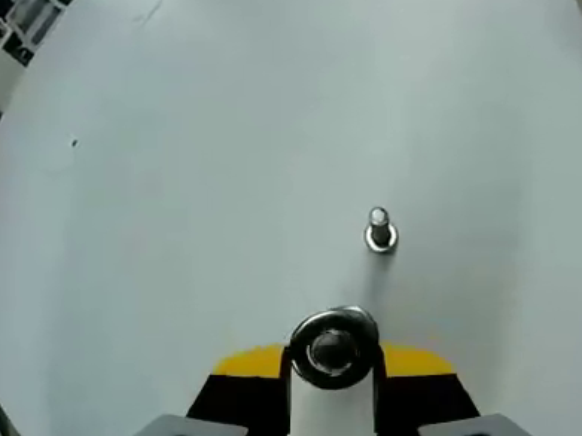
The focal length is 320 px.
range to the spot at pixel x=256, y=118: 24.6 cm.
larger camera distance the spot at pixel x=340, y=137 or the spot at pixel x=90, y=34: The spot at pixel x=90, y=34.
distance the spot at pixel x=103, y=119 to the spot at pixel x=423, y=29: 36.3 cm.
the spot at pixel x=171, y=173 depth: 26.0 cm.
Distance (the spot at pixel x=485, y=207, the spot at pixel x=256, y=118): 18.5 cm.
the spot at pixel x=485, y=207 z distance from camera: 17.5 cm.
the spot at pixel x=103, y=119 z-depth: 32.3 cm.
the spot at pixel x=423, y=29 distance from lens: 22.2 cm.
